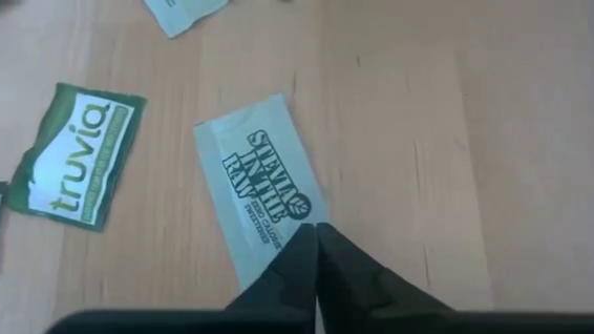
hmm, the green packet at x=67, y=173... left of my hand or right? It's left for the green packet at x=67, y=173.
